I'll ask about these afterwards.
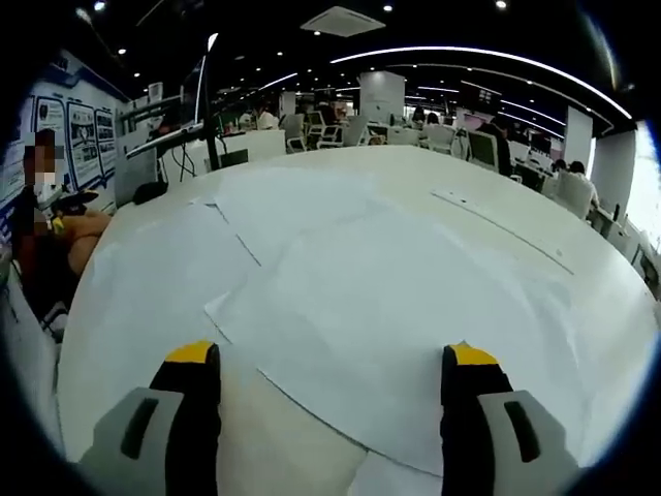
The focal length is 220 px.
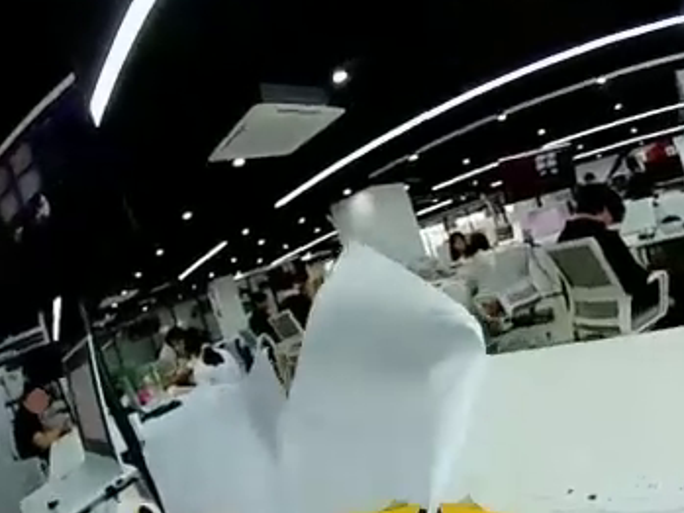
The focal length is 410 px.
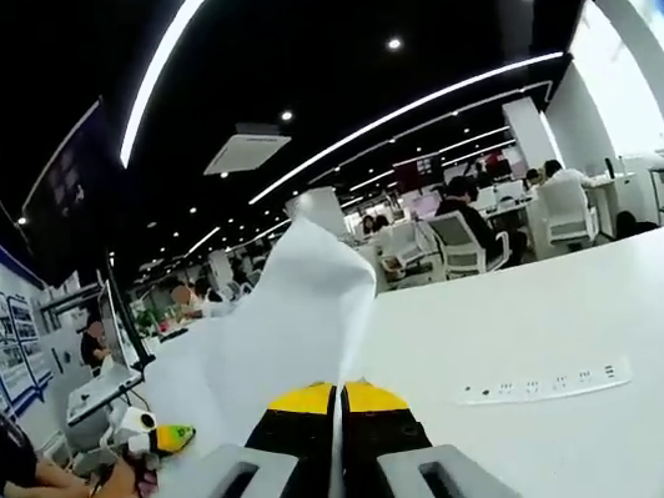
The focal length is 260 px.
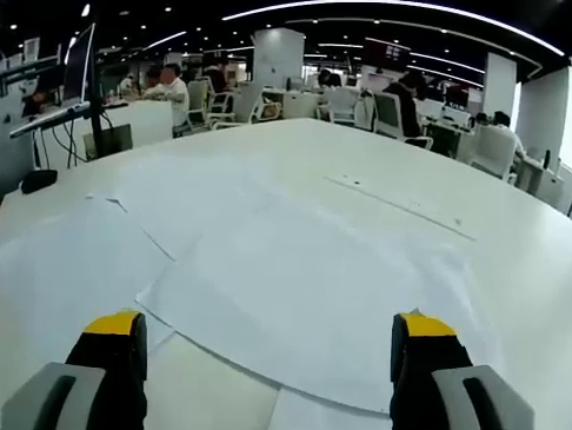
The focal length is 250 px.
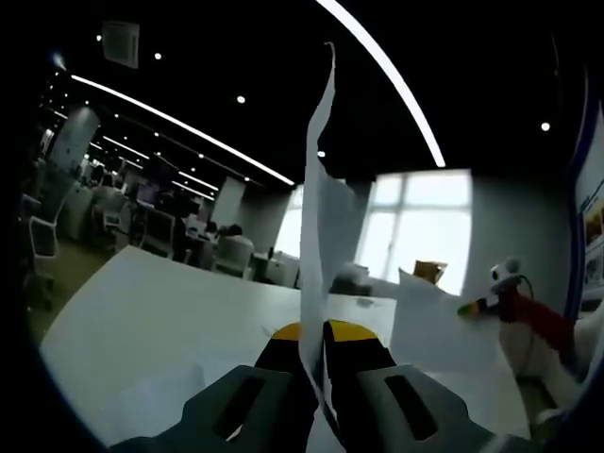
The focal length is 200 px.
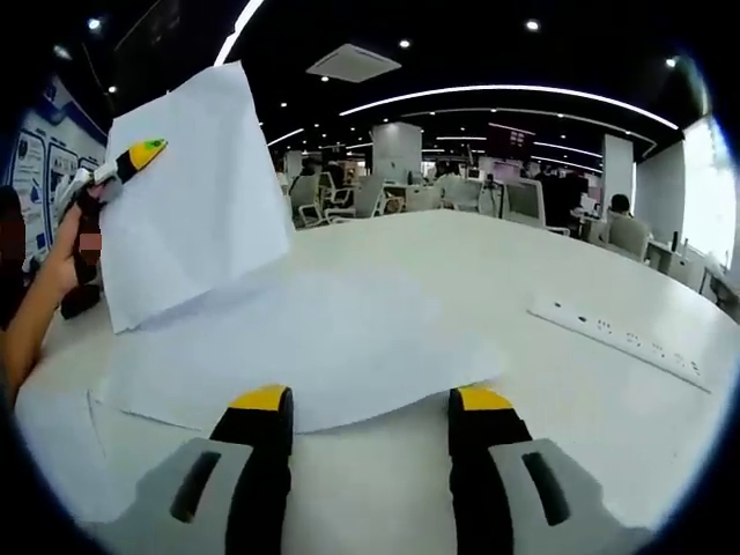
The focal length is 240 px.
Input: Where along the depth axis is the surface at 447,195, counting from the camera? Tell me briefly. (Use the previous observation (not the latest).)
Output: Roughly 2400 millimetres.
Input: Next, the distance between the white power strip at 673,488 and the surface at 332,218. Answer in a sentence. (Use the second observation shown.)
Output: The distance is about 5298 millimetres.
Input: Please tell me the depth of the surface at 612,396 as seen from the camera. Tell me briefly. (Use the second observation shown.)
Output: Somewhere near 553 millimetres.
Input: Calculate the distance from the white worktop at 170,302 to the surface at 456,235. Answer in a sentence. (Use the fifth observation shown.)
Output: It comes to 2819 millimetres.
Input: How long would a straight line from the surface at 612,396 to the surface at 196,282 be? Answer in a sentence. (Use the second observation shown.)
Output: The distance is about 5345 millimetres.
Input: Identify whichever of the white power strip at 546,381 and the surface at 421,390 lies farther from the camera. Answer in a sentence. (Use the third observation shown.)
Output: It would be the surface at 421,390.
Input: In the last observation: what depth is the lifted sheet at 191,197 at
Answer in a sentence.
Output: That's 172 millimetres.
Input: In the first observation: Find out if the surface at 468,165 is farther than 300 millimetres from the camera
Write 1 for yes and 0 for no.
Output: 1
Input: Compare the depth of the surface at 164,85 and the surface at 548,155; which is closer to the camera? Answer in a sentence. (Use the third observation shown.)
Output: The surface at 164,85 is in front.
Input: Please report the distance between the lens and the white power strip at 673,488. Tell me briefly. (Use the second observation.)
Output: 280 millimetres from the camera.
